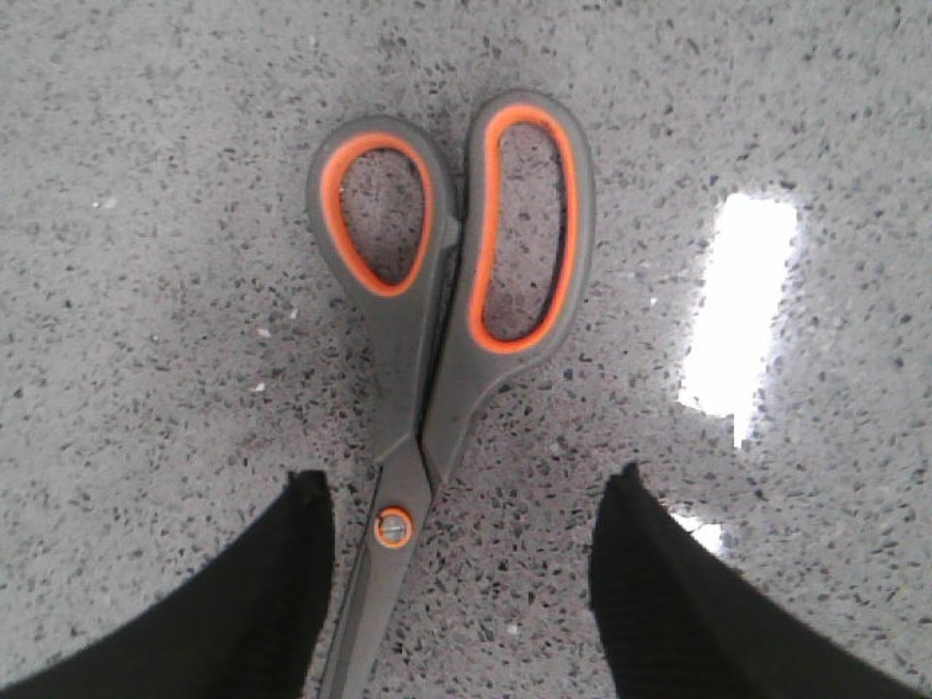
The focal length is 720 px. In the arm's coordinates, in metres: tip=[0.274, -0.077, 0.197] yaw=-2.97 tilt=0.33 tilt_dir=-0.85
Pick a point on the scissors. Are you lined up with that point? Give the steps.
Scissors: at (439, 367)
Going straight down, the gripper lands at: (513, 418)
Error right in the image ≈ -0.020 m
Error up in the image ≈ 0.014 m
Image right, in the arm's axes = (cos(yaw), sin(yaw)) = (cos(-2.97), sin(-2.97)) = (-0.985, -0.171)
Image up, in the arm's axes = (-sin(yaw), cos(yaw)) = (0.171, -0.985)
Move = error right * image right + error up * image up = -0.020 * (-0.985, -0.171) + 0.014 * (0.171, -0.985) = (0.022, -0.010) m
Goal = tip + move = (0.274, -0.077) + (0.022, -0.010) = (0.296, -0.087) m
Length of the move = sqrt(0.022^2 + (-0.010)^2) = 0.024 m
Lined up (within 0.02 m)? 0.024 >= 0.02, so no
